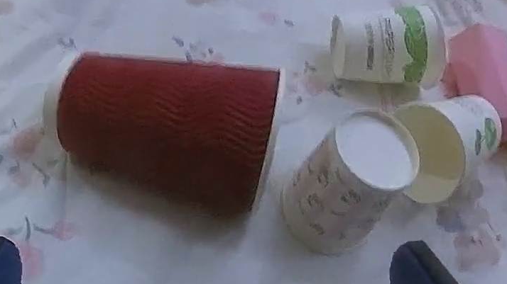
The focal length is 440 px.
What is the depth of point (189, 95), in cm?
22.5
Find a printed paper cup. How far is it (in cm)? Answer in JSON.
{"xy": [456, 134], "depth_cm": 24.4}
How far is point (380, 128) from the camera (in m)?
0.24
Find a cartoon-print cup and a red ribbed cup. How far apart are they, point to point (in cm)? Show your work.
Cartoon-print cup: at (341, 188), depth ~ 22.2 cm
Red ribbed cup: at (187, 131), depth ~ 22.1 cm
Offset in the image plane ~ 8.7 cm
Depth offset = 22.2 - 22.1 = 0.1 cm
Straight-line distance = sqrt(offset in the image plane**2 + depth offset**2) = sqrt(8.7**2 + 0.1**2) = 8.7 cm
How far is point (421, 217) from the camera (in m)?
0.28
